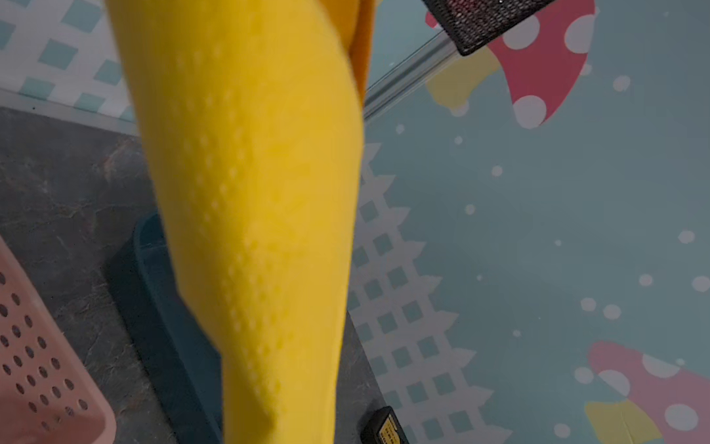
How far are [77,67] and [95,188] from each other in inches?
4.76

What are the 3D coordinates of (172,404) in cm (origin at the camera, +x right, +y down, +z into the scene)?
(-15.9, 14.9, 35.1)

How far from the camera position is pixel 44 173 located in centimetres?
37.2

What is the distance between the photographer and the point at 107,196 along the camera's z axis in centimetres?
42.5

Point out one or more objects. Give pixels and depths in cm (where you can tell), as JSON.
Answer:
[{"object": "napkin", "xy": [250, 192]}, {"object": "dark blue tray", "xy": [157, 322], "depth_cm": 33.8}]

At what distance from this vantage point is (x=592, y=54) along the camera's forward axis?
27.23 inches

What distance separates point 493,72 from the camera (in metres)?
0.741

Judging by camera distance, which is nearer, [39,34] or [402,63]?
[39,34]

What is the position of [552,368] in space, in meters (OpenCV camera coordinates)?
(0.280, 0.203, 0.688)

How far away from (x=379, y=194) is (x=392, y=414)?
346 mm

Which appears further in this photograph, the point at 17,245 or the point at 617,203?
the point at 617,203

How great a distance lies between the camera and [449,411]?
74.3 centimetres

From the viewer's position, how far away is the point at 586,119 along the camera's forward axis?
0.689m

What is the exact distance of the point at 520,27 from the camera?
729mm

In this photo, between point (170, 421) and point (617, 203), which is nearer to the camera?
point (170, 421)

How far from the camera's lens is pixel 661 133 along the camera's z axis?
65.5 centimetres

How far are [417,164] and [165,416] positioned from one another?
1.822 feet

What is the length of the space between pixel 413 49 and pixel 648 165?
1.165 feet
